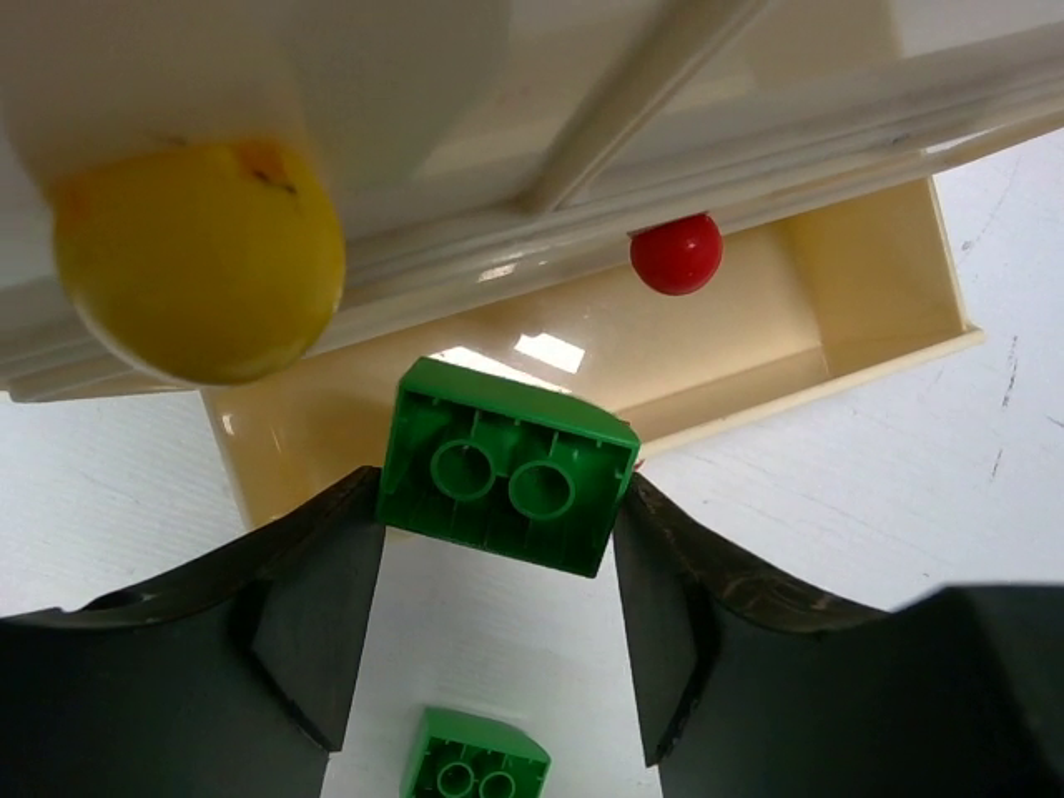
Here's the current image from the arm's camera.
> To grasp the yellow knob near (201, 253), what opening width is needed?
19mm.
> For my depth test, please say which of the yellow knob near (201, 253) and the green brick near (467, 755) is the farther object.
The green brick.
